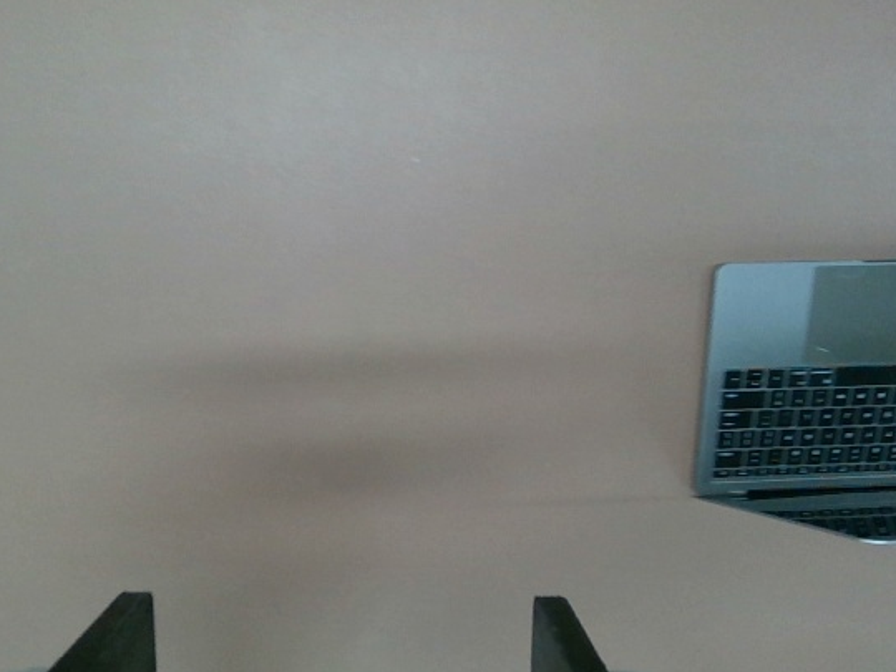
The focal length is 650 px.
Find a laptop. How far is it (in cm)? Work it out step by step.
Pixel: (807, 382)
Opposite edges: (803, 262), (803, 523)
Apparent size = 523 − 262 = 261 px
Real size ≈ 23.8 cm
Depth = focal length × real size / apparent size = 650 × 23.8 / 261 = 59.3 cm
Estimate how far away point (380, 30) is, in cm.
47.9
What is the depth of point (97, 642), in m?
0.125
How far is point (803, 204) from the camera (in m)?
0.527
